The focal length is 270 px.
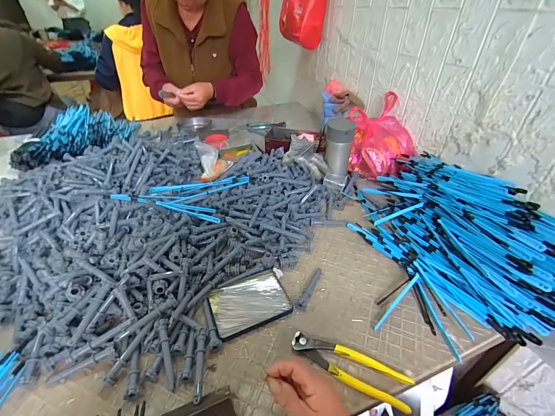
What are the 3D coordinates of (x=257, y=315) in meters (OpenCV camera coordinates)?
(-0.033, 0.182, 0.461)

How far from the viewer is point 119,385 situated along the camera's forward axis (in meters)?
0.379

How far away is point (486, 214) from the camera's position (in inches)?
19.52

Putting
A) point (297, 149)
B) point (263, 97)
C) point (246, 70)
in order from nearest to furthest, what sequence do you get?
point (297, 149)
point (246, 70)
point (263, 97)

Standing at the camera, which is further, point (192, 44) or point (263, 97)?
point (263, 97)

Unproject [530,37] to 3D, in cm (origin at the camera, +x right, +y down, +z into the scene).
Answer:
(44.1, -29.8, 47.5)

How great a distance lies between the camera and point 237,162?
720 mm

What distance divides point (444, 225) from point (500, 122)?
243 millimetres

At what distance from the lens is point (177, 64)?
3.339 feet

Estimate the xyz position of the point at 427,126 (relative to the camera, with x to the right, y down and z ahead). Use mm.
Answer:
(392, -212, 710)

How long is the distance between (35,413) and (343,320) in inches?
17.30

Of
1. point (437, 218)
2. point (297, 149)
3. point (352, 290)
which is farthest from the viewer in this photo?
point (297, 149)

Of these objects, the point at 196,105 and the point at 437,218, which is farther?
the point at 196,105

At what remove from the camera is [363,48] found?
859 mm

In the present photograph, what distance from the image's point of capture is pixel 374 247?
0.570 metres

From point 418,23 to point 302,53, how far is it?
62.4cm

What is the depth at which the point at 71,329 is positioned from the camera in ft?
1.352

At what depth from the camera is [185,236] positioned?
559 millimetres

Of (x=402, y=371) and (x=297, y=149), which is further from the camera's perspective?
(x=297, y=149)

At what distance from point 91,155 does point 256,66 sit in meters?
0.652

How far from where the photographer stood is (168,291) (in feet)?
1.521

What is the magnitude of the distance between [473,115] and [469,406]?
68.7 centimetres

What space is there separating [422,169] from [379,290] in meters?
0.337
